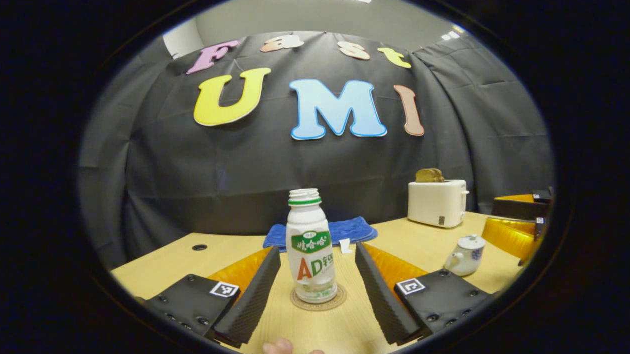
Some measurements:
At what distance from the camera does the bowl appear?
I don't see a bowl.
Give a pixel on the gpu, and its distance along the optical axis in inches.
I can't spot any gpu.
Measure the point at (229, 261) to the point at (212, 213), straight line.
9.6 inches.
Along the viewing direction, how far away is the folded blue cloth?
18.2 inches.
Estimate, in the real 3D scene, the distance from the point at (232, 147) to the white toaster at (437, 202).
29.4 inches.
I need to know: is the point at (324, 81) nearer the camera than the wooden table at (418, 241) is?
No.
